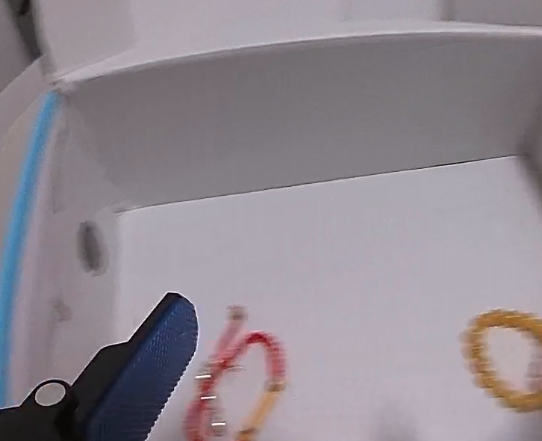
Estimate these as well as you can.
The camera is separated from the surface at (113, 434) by 7.8 cm.
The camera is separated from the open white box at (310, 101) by 27.2 cm.
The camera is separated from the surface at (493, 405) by 23.0 cm.
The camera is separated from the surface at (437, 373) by 24.8 cm.
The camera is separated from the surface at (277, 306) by 28.5 cm.
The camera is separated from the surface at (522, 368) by 23.8 cm.
